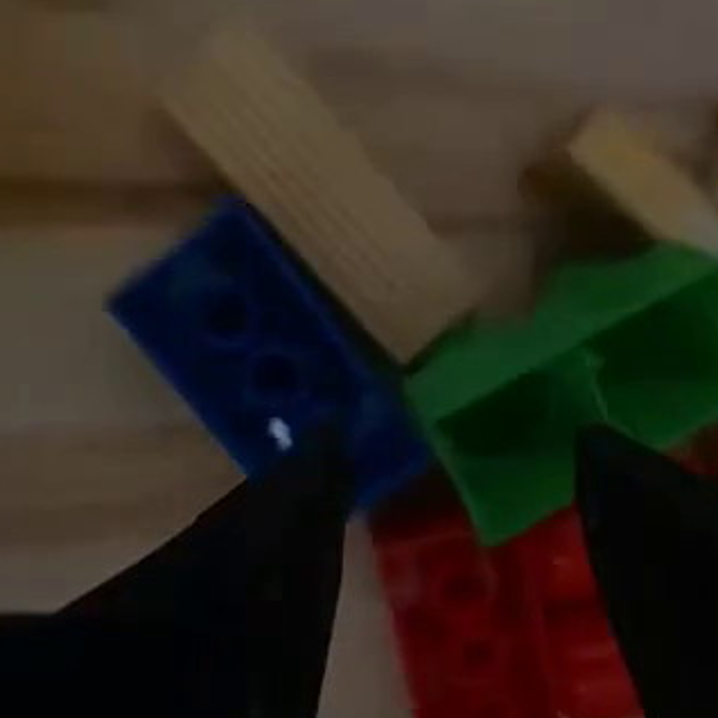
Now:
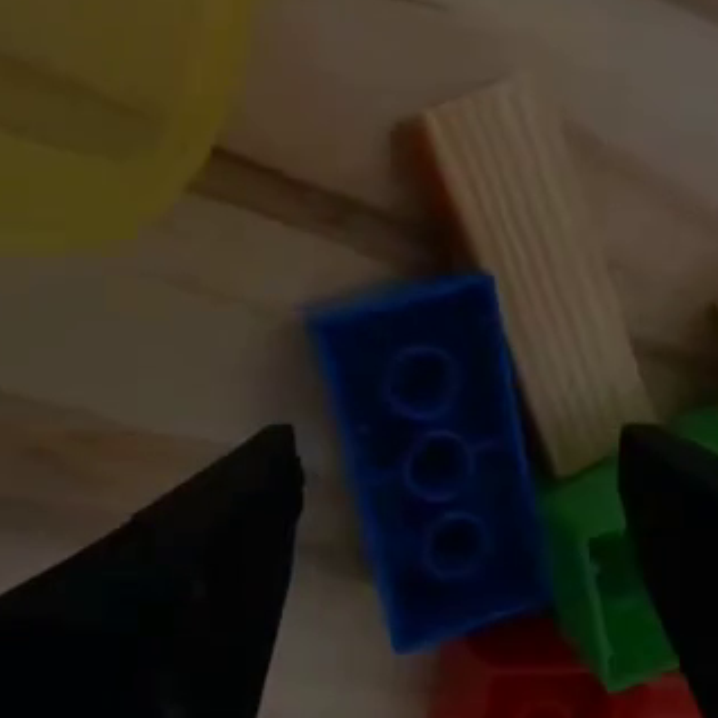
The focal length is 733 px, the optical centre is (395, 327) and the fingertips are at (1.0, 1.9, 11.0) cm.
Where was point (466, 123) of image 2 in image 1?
[197, 81]
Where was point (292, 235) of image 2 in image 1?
[92, 232]
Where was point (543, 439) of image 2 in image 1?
[372, 335]
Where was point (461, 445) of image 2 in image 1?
[286, 357]
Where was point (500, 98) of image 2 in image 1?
[213, 50]
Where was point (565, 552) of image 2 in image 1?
[421, 434]
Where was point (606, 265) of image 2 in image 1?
[377, 162]
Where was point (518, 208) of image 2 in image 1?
[271, 139]
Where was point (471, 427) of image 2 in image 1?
[285, 343]
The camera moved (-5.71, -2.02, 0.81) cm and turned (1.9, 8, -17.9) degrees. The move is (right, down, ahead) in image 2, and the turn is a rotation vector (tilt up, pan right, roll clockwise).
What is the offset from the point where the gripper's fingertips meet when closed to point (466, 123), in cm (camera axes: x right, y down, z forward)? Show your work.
In image 1: (197, 81)
Lens distortion: small
Corrected for the turn = (197, 81) rotated by (-1.9, -8, 17.9) degrees = (173, 32)
Parallax in x = 173 - 466 = -293 px
Pixels from centre = 173 - 395 = -222 px
Depth = (focal length × move right - pixels from centre × move ahead) / parallax = (733 × (-5.71) - (-222) × 0.81) / (-293) = (-4185.43 - (-179.82)) / (-293) = -4005.61 / (-293) = 13.7 cm
Right of the camera = (x - centre x) × depth / focal length = (466 - 395) × 13.7 / 733 = 1.3 cm
Down from the camera = (y - centre y) × depth / focal length = (123 - 327) × 13.7 / 733 = -3.8 cm
Offset = (right, down, depth) - fingertips = (1.3, -3.8, 13.7) - (1.0, 1.9, 11.0) = (0.3, -5.7, 2.7) cm
Between the fingers? no
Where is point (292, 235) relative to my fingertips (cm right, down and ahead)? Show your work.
In image 1: (92, 232)
Lens distortion: small
Corrected for the turn = (92, 232) rotated by (-1.9, -8, 17.9) degrees = (12, 140)
Parallax in x = 12 - 292 = -280 px
Pixels from centre = 12 - 395 = -383 px
Depth = (focal length × move right - pixels from centre × move ahead) / parallax = (733 × (-5.71) - (-383) × 0.81) / (-280) = (-4185.43 - (-310.23)) / (-280) = -3875.2 / (-280) = 13.8 cm
Right of the camera = (x - centre x) × depth / focal length = (292 - 395) × 13.8 / 733 = -1.9 cm
Down from the camera = (y - centre y) × depth / focal length = (235 - 327) × 13.8 / 733 = -1.7 cm
Offset = (right, down, depth) - fingertips = (-1.9, -1.7, 13.8) - (1.0, 1.9, 11.0) = (-2.9, -3.6, 2.8) cm
Between the fingers? no
